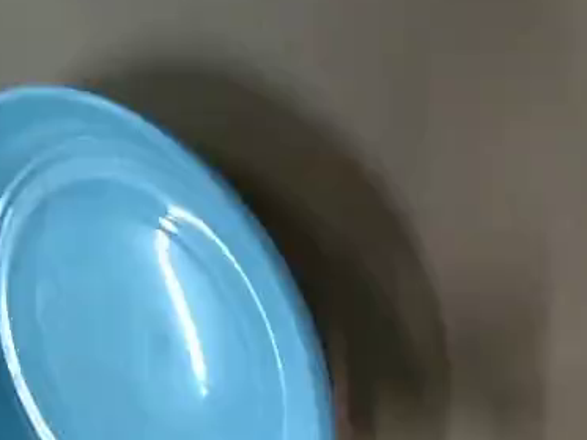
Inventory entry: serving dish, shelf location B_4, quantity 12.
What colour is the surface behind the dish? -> The surface is a brownish grey.
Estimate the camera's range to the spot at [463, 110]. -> 0.144m
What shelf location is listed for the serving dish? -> Shelf location B_4.
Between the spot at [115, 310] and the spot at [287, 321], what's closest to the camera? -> the spot at [287, 321]
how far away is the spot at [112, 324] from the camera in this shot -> 0.204m
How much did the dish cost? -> I can't tell the dish's price from the photo.
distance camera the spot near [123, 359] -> 0.205m
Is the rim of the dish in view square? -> No, the rim is curved, not square.
